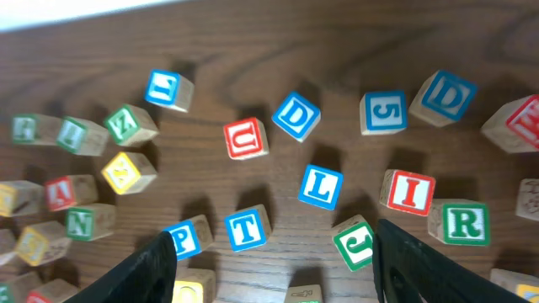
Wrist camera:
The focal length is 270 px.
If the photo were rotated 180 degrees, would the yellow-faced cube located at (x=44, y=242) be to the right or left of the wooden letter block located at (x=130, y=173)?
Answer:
right
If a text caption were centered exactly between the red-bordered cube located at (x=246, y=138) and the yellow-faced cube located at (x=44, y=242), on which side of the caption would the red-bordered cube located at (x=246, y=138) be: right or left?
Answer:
right
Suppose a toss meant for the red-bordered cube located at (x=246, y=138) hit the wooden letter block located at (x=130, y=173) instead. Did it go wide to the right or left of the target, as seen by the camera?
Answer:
left
